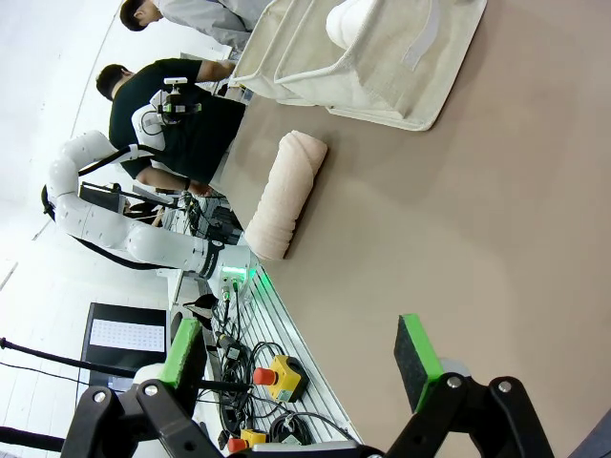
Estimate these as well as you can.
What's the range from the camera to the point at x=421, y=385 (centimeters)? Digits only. 10.7
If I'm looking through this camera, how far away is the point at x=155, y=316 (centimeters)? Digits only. 134.9
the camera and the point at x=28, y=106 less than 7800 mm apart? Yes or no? Yes.
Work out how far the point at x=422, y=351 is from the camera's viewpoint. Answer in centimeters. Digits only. 11.5
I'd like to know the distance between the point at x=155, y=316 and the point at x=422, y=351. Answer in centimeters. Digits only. 144.4
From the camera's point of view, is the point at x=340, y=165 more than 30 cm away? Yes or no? Yes.
